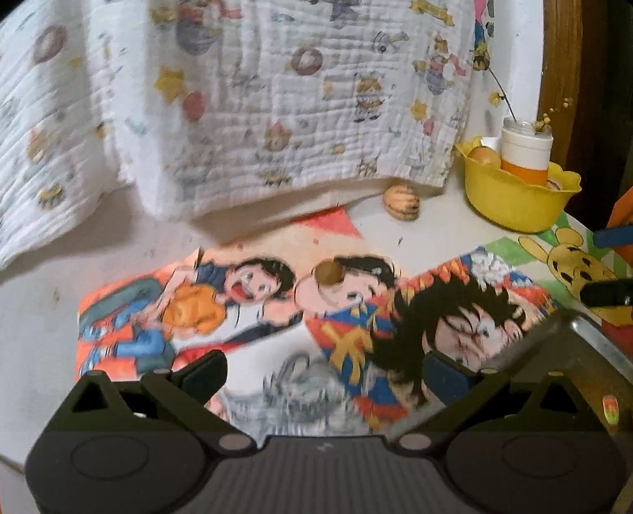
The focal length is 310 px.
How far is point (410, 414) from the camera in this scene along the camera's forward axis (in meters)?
0.203

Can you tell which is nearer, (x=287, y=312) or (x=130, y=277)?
(x=287, y=312)

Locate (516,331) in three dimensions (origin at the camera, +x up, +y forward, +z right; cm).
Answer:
(-7.3, 25.7, 20.3)

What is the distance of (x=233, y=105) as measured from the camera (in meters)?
0.256

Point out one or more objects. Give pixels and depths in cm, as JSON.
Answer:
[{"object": "small brown fruit", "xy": [328, 272], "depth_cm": 31.9}]

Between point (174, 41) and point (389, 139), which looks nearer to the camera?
point (174, 41)

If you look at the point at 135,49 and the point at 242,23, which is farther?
the point at 242,23

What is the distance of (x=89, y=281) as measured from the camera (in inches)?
11.88

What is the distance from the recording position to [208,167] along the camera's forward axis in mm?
255

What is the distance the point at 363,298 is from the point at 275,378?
125 millimetres

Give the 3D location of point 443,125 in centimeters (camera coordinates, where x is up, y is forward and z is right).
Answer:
(19.0, 38.1, 17.8)

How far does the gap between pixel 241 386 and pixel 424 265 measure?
0.245m

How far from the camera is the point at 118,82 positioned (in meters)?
0.178

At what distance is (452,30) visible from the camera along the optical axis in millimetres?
296

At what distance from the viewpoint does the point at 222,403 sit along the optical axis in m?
0.215

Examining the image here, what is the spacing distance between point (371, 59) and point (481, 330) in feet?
1.049

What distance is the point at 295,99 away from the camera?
11.47 inches

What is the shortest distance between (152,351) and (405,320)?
24.5 cm
